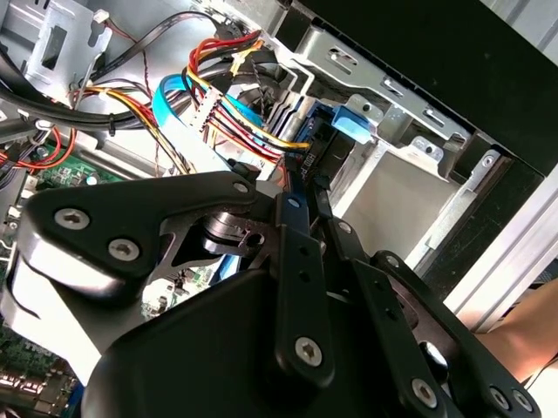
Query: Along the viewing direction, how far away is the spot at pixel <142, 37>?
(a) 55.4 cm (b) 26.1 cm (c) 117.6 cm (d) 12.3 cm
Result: b
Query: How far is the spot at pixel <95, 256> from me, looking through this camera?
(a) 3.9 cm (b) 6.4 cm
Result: b
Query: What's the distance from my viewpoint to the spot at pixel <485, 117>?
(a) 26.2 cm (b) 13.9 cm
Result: b
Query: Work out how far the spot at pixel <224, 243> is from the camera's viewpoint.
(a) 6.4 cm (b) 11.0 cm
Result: b
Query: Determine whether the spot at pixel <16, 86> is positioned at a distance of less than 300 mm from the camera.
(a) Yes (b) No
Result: a
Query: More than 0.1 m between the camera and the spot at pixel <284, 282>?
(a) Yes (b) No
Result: b
